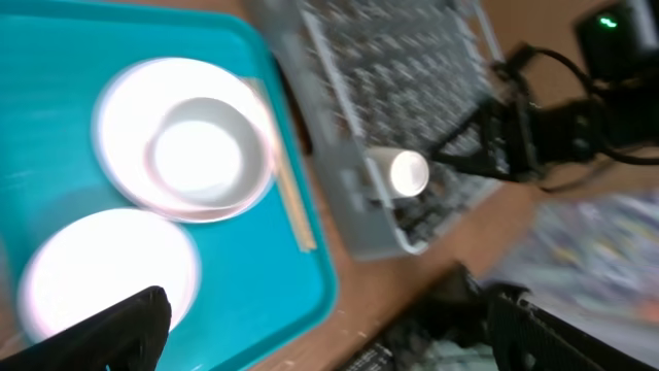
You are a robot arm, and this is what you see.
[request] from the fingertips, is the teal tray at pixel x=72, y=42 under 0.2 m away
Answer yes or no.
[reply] no
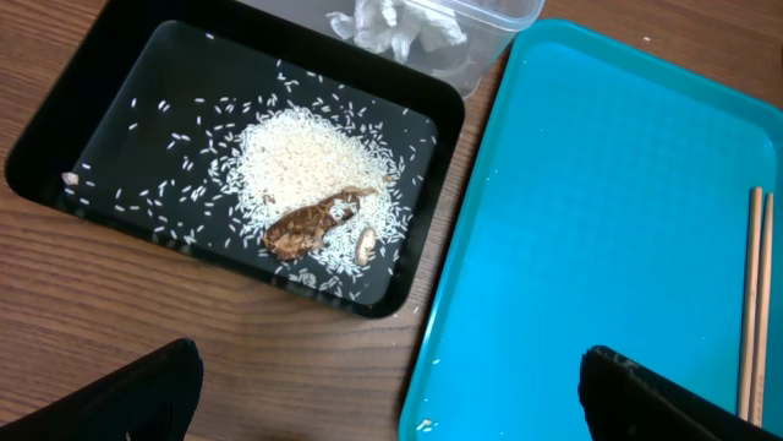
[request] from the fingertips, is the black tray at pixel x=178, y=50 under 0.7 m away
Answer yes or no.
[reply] yes
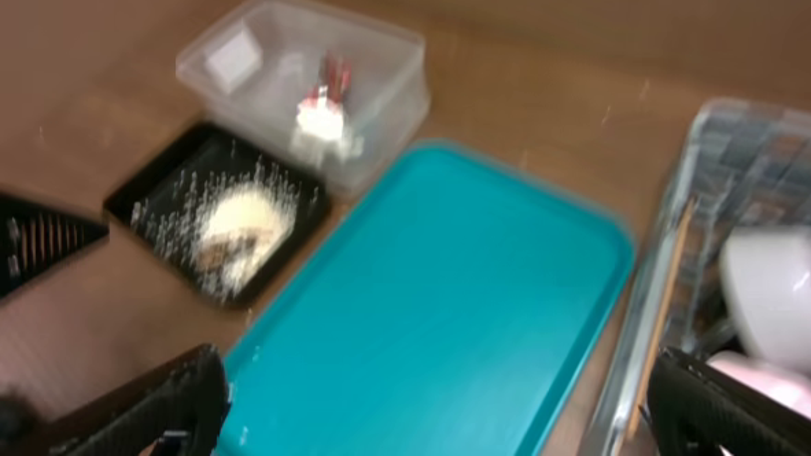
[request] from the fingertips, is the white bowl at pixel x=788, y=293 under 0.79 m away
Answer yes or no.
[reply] yes
